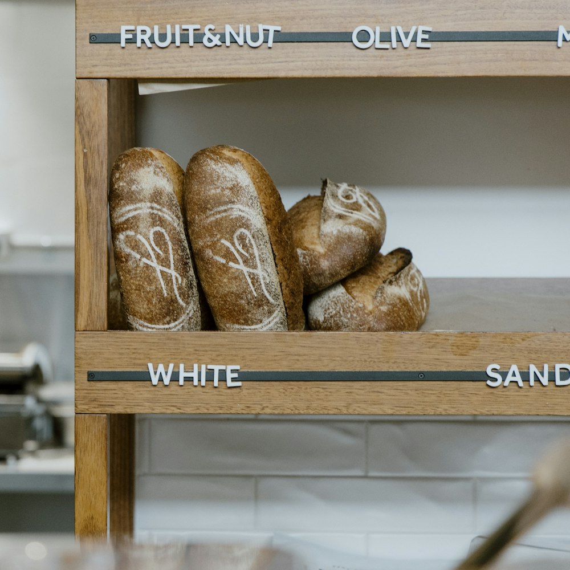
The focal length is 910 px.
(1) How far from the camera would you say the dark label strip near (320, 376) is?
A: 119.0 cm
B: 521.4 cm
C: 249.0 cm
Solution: A
